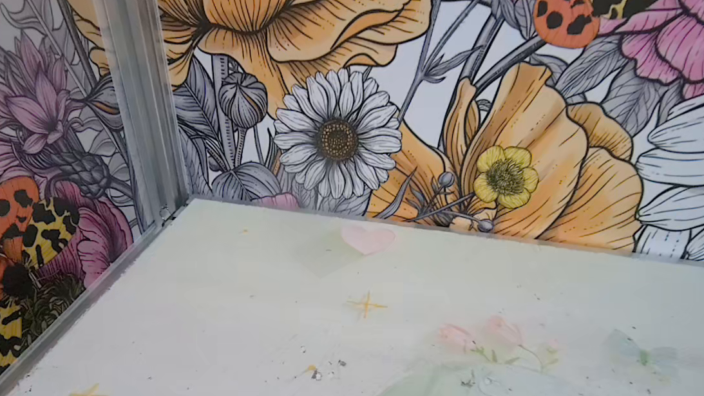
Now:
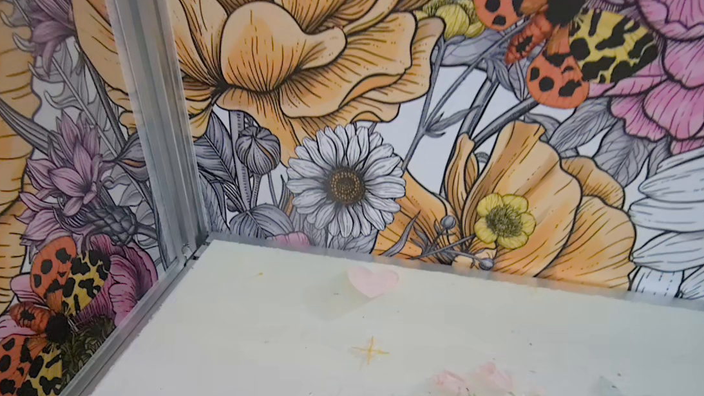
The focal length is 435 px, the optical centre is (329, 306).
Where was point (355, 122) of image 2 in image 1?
[349, 67]
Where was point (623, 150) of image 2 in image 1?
[633, 95]
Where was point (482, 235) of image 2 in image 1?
[481, 193]
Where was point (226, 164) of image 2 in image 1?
[208, 117]
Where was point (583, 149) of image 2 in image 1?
[591, 94]
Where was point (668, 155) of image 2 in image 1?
[680, 100]
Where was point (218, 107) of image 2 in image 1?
[200, 50]
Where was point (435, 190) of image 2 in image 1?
[432, 143]
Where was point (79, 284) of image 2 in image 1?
[42, 234]
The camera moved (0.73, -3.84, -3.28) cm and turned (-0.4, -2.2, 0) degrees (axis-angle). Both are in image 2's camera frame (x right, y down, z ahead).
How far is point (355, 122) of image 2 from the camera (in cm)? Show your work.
Match in image 1: (349, 67)
Lens distortion: small, but non-square pixels can throw off triangulation
Depth ≈ 42.9 cm
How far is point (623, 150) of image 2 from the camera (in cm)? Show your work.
Match in image 1: (633, 95)
Lens distortion: small, but non-square pixels can throw off triangulation
Depth ≈ 38.4 cm
